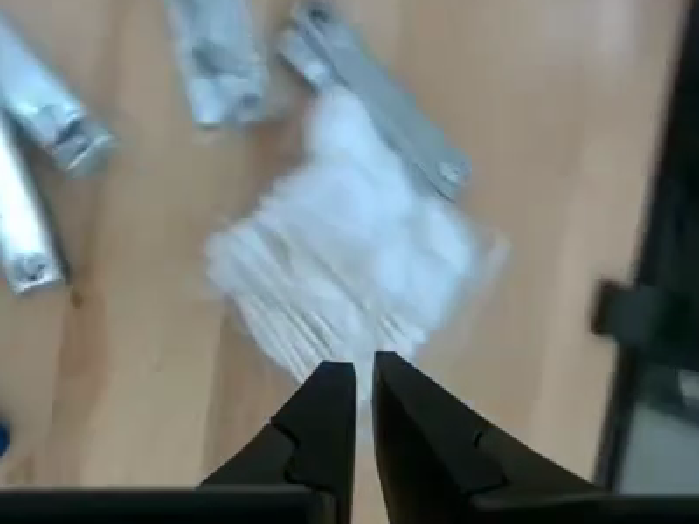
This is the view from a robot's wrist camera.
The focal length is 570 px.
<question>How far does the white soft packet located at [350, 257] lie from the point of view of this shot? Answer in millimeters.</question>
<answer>Roughly 202mm.</answer>
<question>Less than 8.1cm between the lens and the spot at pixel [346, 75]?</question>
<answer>No.</answer>
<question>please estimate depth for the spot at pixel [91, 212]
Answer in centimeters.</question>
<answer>Somewhere near 16.6cm.</answer>
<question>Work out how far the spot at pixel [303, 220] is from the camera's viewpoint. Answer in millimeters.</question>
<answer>Maybe 194mm.</answer>
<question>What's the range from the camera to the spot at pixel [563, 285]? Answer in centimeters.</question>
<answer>Maybe 25.7cm.</answer>
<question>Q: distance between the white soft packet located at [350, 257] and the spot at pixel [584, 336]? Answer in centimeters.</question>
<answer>Approximately 12.9cm.</answer>
